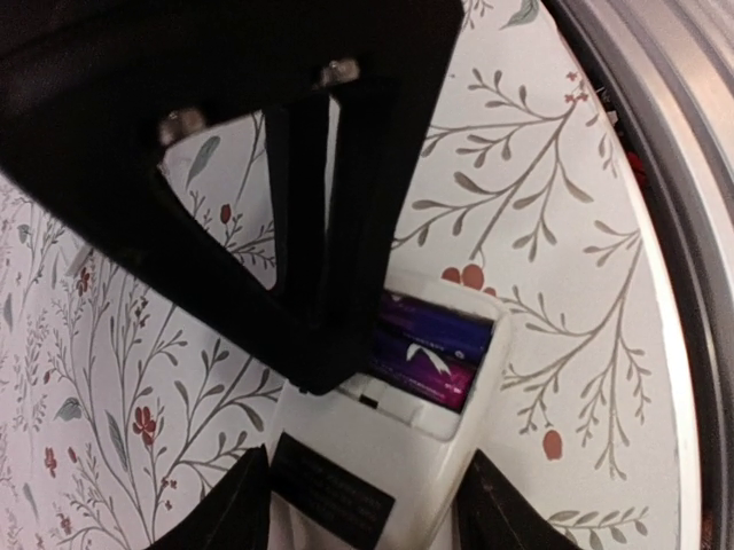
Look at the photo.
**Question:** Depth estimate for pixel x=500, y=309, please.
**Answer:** 0.09m

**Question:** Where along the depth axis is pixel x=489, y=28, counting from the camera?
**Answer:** 0.13m

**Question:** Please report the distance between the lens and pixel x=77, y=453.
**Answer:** 0.14m

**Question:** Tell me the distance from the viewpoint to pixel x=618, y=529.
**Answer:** 0.08m

